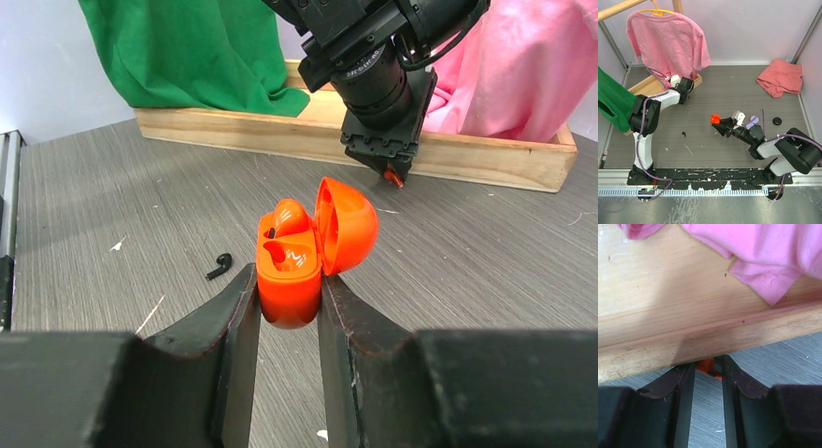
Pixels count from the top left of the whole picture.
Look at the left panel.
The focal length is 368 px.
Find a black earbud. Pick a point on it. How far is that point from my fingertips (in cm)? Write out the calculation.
Where the fingertips would meet: pixel (288, 272), depth ≈ 14.9 cm
Black earbud: pixel (222, 270), depth ≈ 34.6 cm
Forward = object depth - fingertip depth = 34.6 - 14.9 = 19.7 cm
Right of the fingertips ≈ -6.6 cm
Down from the fingertips ≈ 2.2 cm
Distance = √(forward² + right² + down²) = √(19.7² + (-6.6)² + 2.2²) = 20.9 cm
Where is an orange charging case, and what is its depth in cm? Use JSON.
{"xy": [291, 280], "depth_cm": 10.8}
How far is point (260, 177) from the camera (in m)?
0.466
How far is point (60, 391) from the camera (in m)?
0.031
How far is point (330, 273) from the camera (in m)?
0.111
